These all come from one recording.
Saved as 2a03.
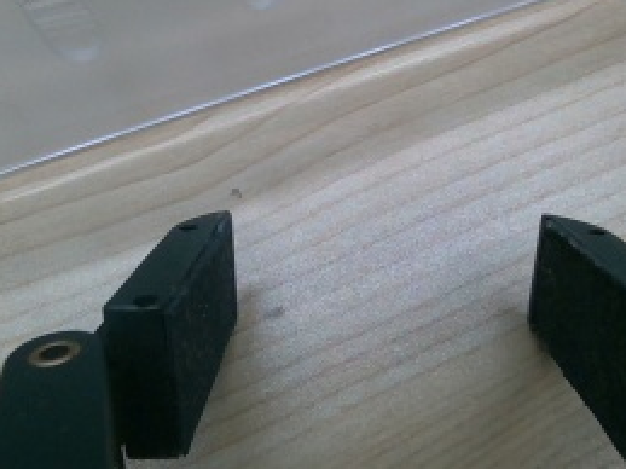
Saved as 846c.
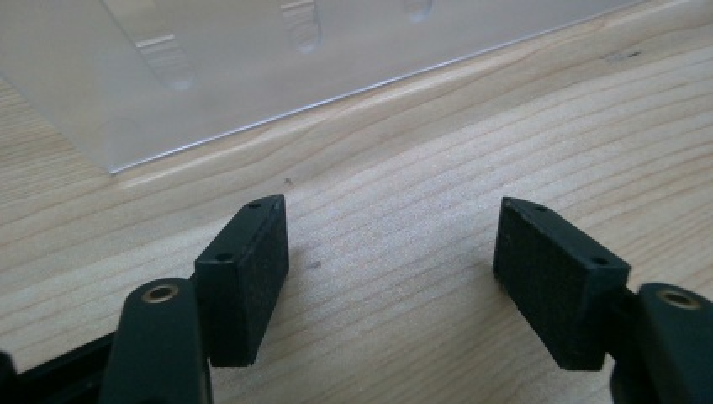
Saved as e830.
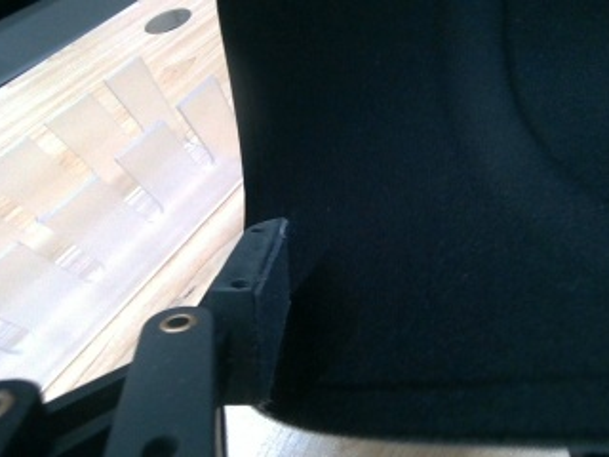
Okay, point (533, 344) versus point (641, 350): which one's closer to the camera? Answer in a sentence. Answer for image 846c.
Point (641, 350) is the nearer one.
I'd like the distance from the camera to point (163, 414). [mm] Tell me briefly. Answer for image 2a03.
Roughly 71 millimetres from the viewpoint.
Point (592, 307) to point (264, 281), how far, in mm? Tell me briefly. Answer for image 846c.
Straight line: 68 millimetres.
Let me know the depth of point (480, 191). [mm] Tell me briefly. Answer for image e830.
90 millimetres.
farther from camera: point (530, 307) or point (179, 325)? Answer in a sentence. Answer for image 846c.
Point (530, 307) is deeper.
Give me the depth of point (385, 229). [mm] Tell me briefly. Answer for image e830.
118 millimetres from the camera.
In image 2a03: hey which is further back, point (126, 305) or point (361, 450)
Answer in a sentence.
My answer is point (361, 450).
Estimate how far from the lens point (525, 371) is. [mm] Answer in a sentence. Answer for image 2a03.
That's 125 millimetres.
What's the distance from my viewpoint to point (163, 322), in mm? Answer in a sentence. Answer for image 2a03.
It's about 67 millimetres away.
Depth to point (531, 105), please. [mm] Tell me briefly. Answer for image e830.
Maybe 116 millimetres.
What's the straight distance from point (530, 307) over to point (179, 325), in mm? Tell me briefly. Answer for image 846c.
Somewhere around 77 millimetres.
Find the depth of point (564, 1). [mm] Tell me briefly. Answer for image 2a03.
Around 175 millimetres.
